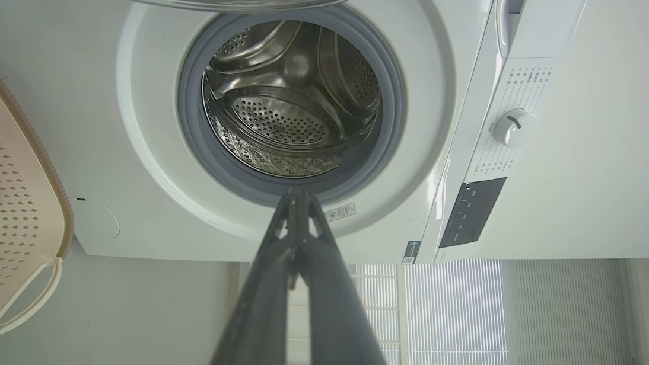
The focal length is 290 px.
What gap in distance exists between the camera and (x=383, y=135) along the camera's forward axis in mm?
474

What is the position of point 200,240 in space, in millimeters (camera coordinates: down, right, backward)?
(117, -248, -567)

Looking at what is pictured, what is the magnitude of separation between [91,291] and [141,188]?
376 mm

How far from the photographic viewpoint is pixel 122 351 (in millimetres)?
757

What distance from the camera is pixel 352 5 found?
0.375 metres

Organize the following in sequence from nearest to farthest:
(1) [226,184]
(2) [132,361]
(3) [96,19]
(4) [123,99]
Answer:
(3) [96,19] → (4) [123,99] → (1) [226,184] → (2) [132,361]

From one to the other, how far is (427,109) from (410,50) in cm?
9.1

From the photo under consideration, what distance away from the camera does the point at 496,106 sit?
0.445 m

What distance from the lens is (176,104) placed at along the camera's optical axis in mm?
433

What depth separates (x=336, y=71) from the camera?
0.763 m

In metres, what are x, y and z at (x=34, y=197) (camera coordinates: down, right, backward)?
(0.022, -0.432, -0.391)

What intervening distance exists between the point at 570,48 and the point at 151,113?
0.623m

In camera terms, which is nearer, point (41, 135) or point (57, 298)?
point (41, 135)

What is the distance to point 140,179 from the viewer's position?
485mm

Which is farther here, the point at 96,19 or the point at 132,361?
the point at 132,361

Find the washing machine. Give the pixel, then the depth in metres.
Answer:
(121, 173), 0.476 metres

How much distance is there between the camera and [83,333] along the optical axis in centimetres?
62.1

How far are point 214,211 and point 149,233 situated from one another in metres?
0.147
